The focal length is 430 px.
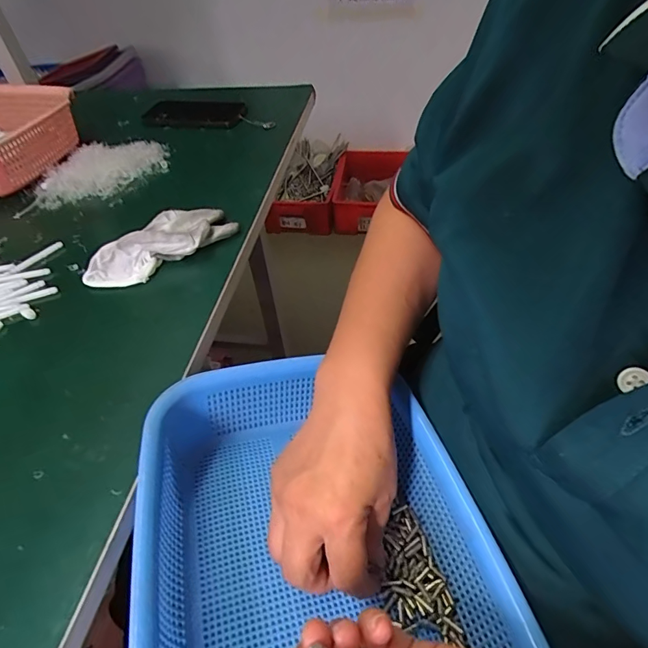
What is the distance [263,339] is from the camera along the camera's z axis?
116.7 cm

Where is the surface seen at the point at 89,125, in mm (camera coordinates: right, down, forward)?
(-346, -293, 628)

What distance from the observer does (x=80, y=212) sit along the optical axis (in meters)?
0.513

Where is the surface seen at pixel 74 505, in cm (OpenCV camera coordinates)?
(-16.6, 12.1, 28.3)

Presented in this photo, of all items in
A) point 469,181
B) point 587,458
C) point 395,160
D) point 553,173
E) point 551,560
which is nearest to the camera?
point 587,458

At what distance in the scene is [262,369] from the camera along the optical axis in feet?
1.172

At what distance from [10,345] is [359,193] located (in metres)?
1.541

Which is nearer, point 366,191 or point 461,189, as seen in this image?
point 461,189

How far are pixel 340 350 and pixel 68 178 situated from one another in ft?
1.472

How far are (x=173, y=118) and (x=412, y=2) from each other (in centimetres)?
109.5

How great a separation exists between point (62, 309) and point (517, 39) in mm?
425

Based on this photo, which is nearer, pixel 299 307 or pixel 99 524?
pixel 99 524

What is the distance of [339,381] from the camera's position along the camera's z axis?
1.003ft

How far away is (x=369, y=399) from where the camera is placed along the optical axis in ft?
0.960

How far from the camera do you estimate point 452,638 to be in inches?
10.93

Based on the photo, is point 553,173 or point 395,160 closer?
point 553,173

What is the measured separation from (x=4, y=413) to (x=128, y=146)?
0.399m

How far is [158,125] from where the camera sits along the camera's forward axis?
25.36 inches

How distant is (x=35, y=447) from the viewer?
1.020ft

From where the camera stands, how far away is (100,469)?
29.7 cm

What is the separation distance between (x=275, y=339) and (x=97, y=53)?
1.210 meters

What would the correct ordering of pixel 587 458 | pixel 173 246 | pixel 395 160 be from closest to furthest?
pixel 587 458 → pixel 173 246 → pixel 395 160

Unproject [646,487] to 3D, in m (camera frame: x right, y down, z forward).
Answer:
(0.106, 0.053, 0.139)
